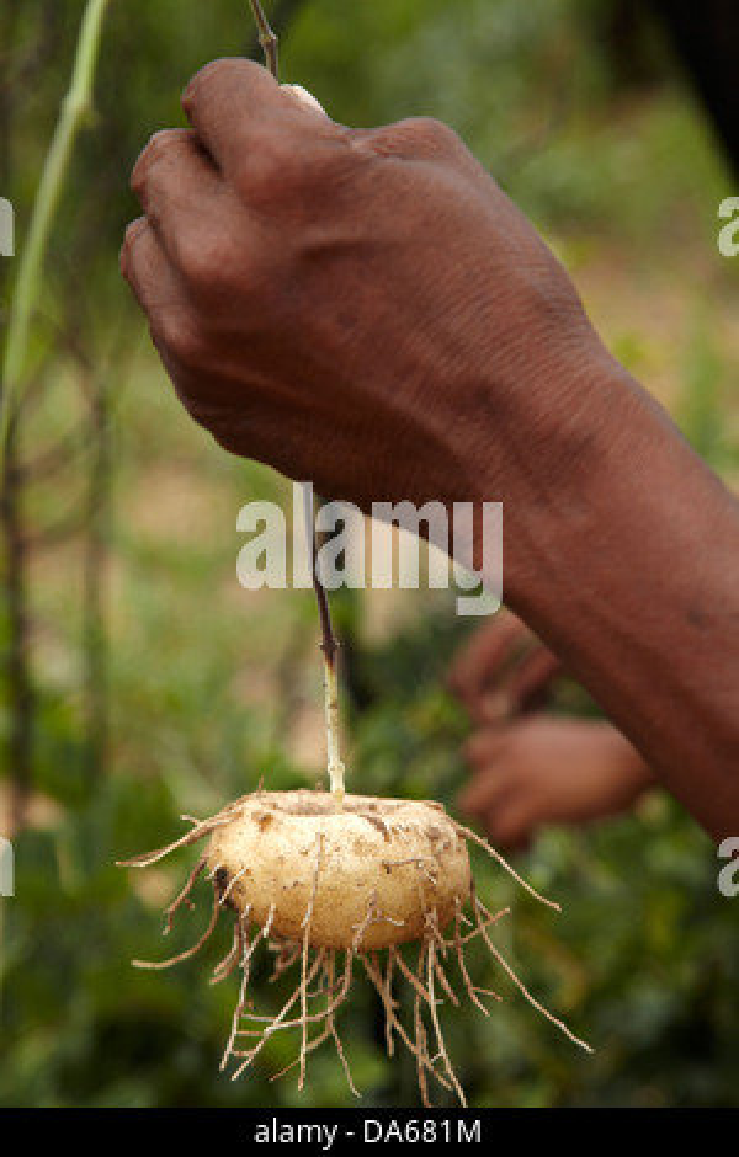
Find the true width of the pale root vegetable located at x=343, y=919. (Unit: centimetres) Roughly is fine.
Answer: 7 cm
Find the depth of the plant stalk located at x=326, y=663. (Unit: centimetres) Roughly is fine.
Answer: 51 cm
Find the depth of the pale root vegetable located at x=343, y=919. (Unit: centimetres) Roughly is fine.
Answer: 53 cm
